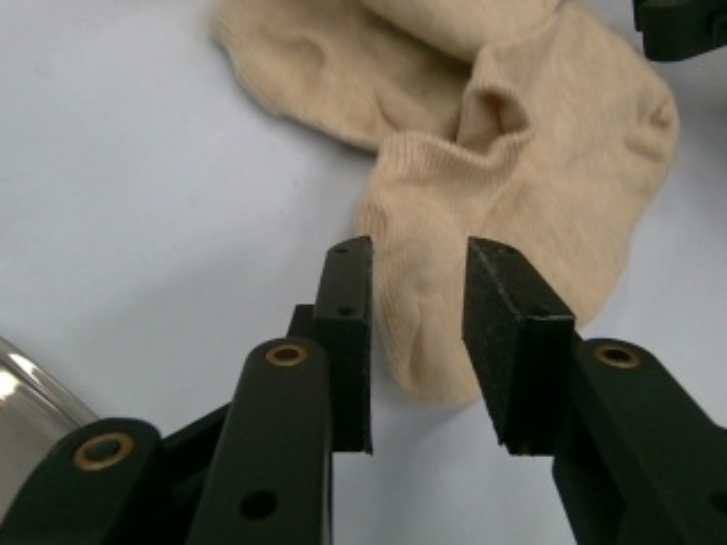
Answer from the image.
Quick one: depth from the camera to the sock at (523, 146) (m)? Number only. 0.136
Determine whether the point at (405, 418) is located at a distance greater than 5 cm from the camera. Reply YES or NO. YES.
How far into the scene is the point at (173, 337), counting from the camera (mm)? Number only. 112
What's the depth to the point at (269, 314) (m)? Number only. 0.121
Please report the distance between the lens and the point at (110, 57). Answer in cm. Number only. 12.6
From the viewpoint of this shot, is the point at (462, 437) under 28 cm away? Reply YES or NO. YES.
